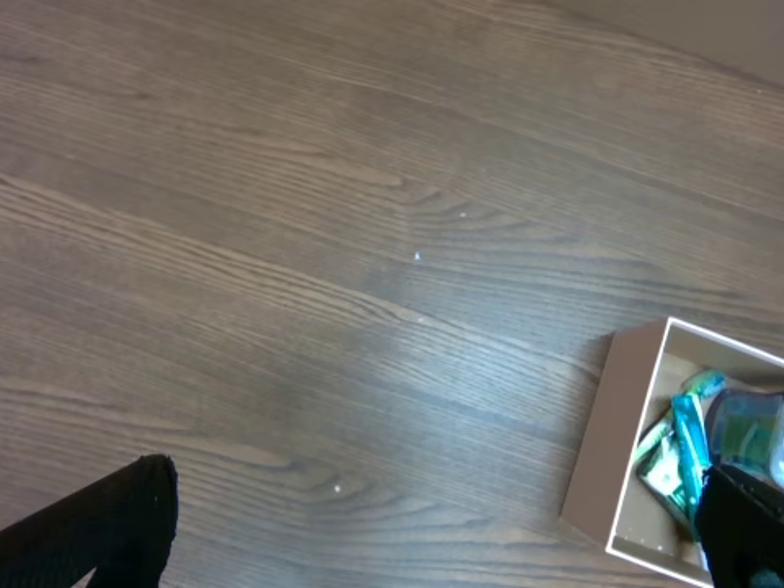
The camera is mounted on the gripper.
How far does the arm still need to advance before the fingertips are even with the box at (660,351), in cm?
About 28.6 cm along the axis.
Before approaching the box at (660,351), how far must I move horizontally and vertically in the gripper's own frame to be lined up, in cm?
It's 17.1 cm to the right and 15.2 cm down.
